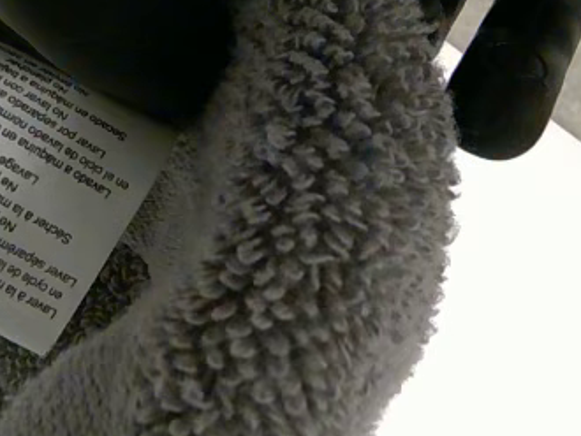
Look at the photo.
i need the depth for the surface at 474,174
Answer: Roughly 394 millimetres.
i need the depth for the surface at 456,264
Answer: Roughly 305 millimetres.
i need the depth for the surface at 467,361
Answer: Roughly 260 millimetres.
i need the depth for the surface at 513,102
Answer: Roughly 115 millimetres.
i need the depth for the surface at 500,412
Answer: Roughly 250 millimetres.
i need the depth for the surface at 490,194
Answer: Roughly 384 millimetres.
